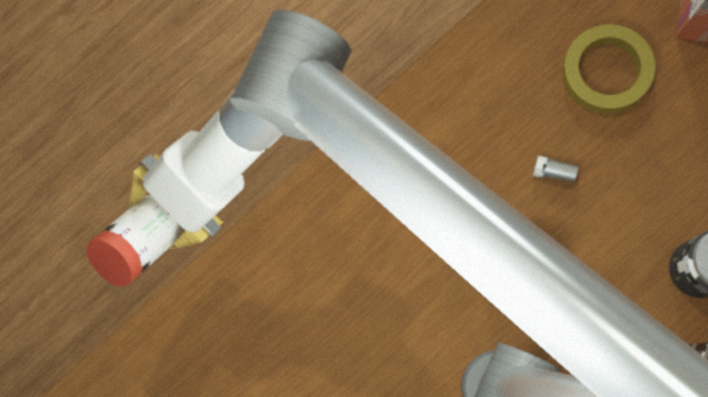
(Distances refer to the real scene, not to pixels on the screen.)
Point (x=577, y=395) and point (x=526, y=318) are 17.0 cm apart.
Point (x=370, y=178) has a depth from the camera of 55.4 cm.
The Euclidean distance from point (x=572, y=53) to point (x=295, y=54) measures 57.5 cm.
